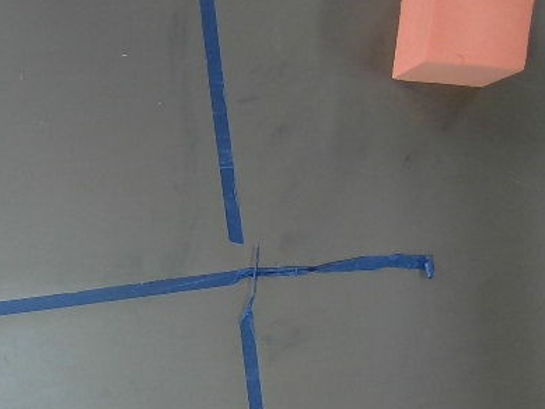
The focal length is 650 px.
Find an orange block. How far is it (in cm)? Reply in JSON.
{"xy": [465, 11], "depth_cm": 38.1}
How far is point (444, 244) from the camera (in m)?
0.459
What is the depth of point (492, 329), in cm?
46.8
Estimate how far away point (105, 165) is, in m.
0.451
